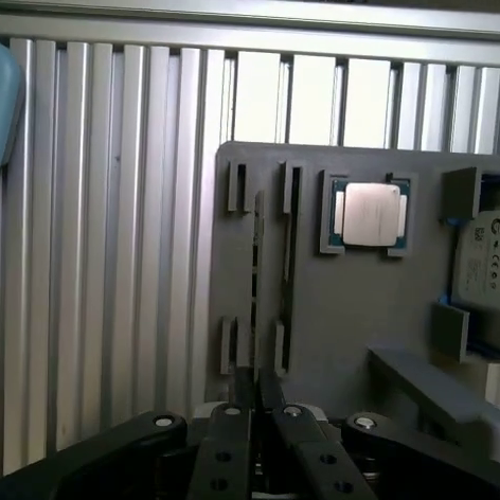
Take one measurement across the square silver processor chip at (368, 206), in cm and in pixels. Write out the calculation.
Real size ≈ 4.2 cm
Opposite edges: (368, 183), (368, 246)
Size in pixels = 246 − 183 = 63 px
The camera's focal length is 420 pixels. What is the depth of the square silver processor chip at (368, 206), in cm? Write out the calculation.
Depth = focal length × real size ÷ size in pixels = 420 × 4.2 ÷ 63 = 28.0 cm
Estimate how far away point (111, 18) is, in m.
0.293
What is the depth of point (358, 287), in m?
0.298
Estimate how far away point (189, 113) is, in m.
0.298
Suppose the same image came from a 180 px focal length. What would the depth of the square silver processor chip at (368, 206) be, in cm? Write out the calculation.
Depth = focal length × real size ÷ size in pixels = 180 × 4.2 ÷ 63 = 12.0 cm
